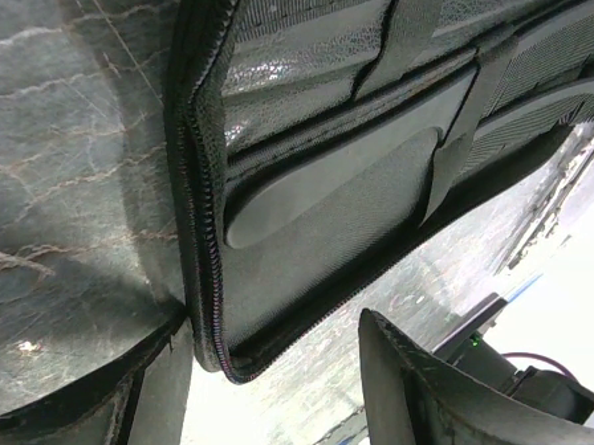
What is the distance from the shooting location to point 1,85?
7.4 centimetres

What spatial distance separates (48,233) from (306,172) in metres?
0.058

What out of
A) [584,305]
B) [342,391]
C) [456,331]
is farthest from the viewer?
[584,305]

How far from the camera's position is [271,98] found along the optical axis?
10.4 cm

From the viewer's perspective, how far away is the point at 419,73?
0.136 metres

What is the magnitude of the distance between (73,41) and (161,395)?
0.069 m

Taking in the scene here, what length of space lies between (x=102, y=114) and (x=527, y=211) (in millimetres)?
380

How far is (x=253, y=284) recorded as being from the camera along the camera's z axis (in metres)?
0.143

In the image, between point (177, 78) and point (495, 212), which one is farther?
point (495, 212)

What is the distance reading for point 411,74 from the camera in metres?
0.135

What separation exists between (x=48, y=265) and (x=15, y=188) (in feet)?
0.068

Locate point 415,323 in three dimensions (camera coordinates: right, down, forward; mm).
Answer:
(88, 75, 383)

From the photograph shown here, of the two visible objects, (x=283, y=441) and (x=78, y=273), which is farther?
(x=283, y=441)

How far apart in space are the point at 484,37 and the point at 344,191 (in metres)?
0.058

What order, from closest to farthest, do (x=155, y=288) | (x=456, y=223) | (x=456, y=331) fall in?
(x=155, y=288) → (x=456, y=223) → (x=456, y=331)

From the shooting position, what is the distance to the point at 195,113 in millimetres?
89

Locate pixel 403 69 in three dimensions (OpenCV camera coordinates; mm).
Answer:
(26, -38, 132)

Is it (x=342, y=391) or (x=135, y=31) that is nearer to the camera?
(x=135, y=31)

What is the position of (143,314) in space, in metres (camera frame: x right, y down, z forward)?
(-0.040, 0.024, 0.133)

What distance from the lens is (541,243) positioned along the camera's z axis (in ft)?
1.889

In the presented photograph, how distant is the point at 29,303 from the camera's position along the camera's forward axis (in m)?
0.102

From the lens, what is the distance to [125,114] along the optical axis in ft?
0.301

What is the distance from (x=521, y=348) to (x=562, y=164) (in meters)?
0.597
